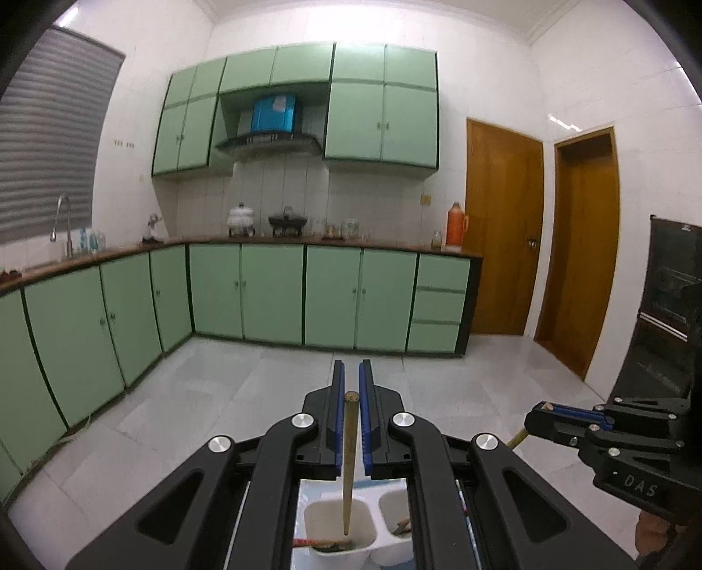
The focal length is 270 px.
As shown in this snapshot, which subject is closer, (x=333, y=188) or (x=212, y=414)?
(x=212, y=414)

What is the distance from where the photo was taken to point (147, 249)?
127.7cm

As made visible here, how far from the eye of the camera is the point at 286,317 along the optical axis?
184.1cm

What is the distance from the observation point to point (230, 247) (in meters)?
1.718

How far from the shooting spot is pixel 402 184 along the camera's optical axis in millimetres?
2063

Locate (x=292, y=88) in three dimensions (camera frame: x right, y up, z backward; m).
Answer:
(-0.443, 1.589, -1.546)

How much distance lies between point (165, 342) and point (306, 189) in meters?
1.624

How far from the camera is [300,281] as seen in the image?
69.41 inches

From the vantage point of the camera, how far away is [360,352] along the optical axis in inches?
74.44

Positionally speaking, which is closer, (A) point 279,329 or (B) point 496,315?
(A) point 279,329

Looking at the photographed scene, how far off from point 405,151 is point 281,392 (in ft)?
5.556

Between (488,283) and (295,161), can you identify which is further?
(488,283)

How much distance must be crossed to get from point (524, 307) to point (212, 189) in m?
3.233

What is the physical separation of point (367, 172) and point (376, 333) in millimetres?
1251

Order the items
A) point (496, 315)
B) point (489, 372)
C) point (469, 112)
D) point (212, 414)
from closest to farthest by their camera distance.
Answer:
point (212, 414) < point (489, 372) < point (469, 112) < point (496, 315)

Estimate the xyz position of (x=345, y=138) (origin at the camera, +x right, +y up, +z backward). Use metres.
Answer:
(-0.036, 1.075, -1.580)

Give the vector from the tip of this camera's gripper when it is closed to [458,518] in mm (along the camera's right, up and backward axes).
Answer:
(23, -13, 90)

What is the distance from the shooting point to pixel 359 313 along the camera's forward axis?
180.7 cm

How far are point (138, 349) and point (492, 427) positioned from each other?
203.7 centimetres

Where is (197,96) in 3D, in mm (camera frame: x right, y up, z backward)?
(-1269, 1670, -1470)

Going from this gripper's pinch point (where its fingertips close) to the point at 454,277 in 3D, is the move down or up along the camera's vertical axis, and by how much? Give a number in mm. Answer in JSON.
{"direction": "up", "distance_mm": 176}

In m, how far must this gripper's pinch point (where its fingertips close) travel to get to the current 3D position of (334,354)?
1.794

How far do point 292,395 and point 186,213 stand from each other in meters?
2.018

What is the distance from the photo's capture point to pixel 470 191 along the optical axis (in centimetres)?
204.2

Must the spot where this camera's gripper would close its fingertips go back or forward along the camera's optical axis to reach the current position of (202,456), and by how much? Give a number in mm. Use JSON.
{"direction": "back", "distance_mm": 74}

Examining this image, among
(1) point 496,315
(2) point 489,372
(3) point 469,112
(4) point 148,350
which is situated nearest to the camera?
(4) point 148,350

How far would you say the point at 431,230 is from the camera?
215.6 centimetres
